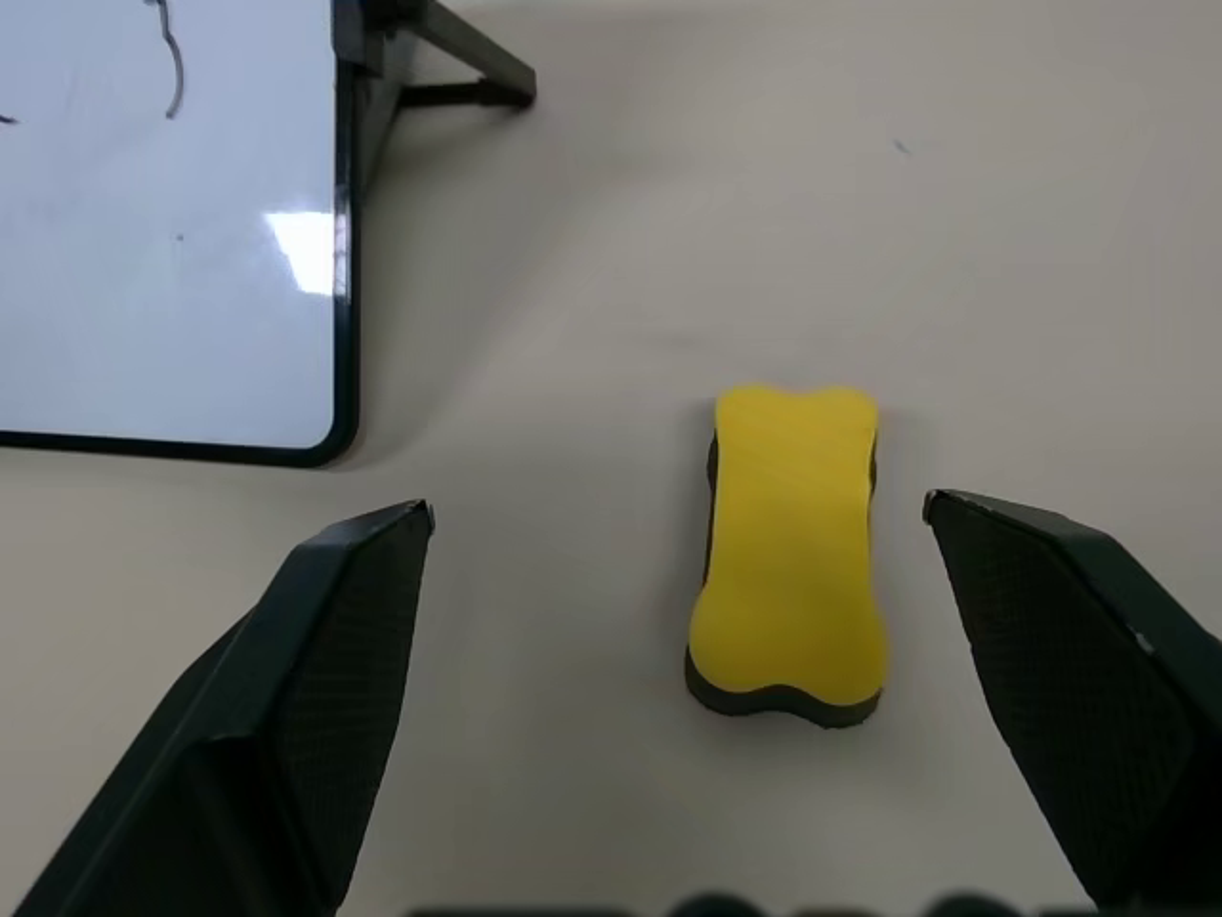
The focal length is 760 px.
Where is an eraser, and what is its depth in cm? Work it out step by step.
Position in the image: (793, 553)
Opposite edges: (784, 710), (792, 391)
Size in pixels = sqrt((792 - 784)**2 + (710 - 391)**2) = 319 px
Physical size ~ 6.7 cm
Depth = focal length * physical size / size in pixels = 760 * 6.7 / 319 = 16.0 cm
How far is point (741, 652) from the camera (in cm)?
14.3
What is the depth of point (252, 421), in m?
0.188
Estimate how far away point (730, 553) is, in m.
0.151
